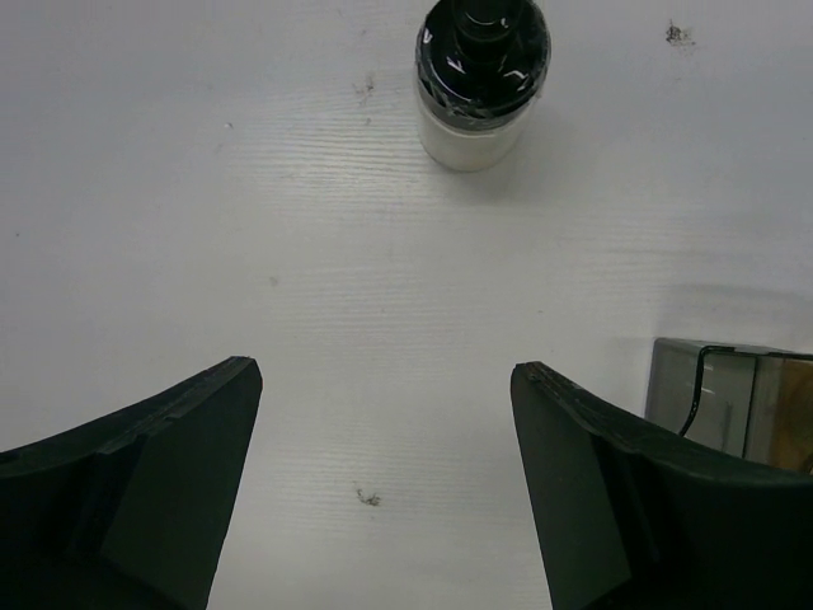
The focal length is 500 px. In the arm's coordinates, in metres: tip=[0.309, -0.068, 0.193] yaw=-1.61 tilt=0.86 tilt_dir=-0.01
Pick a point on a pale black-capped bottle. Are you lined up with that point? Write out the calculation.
Pale black-capped bottle: pixel (480, 50)
Spot straight below the gripper: (403, 331)
Offset right in the picture ≈ 0.034 m
Offset up in the picture ≈ 0.117 m
Picture right, in the arm's axes = (cos(yaw), sin(yaw)) = (cos(-1.61), sin(-1.61)) = (-0.039, -0.999)
Picture up, in the arm's axes = (-sin(yaw), cos(yaw)) = (0.999, -0.039)
Move = offset right × picture right + offset up × picture up = 0.034 × (-0.039, -0.999) + 0.117 × (0.999, -0.039) = (0.116, -0.039) m
Target = tip + move = (0.309, -0.068) + (0.116, -0.039) = (0.425, -0.107) m
Distance to move = √(0.116² + (-0.039)²) = 0.122 m
Lined up (within 0.02 m)? 0.122 ≥ 0.02, so no
